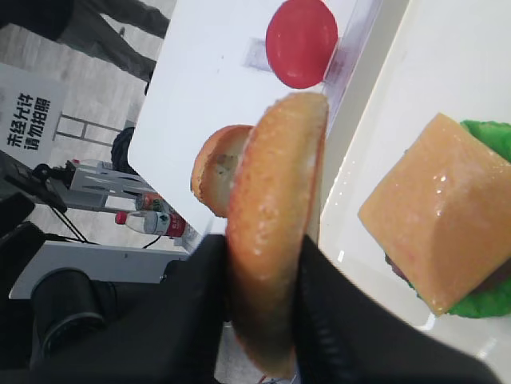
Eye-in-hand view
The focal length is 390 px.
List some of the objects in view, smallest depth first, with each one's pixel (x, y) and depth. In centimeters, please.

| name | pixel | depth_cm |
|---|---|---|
| bread bun half | [271, 201] | 10.4 |
| green lettuce | [496, 302] | 22.7 |
| orange cheese slice | [441, 214] | 23.1 |
| white tray | [453, 58] | 30.1 |
| red round button | [302, 35] | 34.9 |
| bread bun half | [215, 165] | 35.1 |
| plastic bottle | [173, 226] | 109.0 |
| plastic bottle | [155, 202] | 118.1 |
| plastic bottle | [98, 164] | 138.0 |
| white paper sign | [31, 105] | 235.5 |

